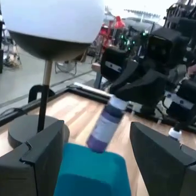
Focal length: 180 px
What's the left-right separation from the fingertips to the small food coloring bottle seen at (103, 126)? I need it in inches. 0.8 in to the right
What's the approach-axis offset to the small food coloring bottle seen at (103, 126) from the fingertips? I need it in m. 0.147 m
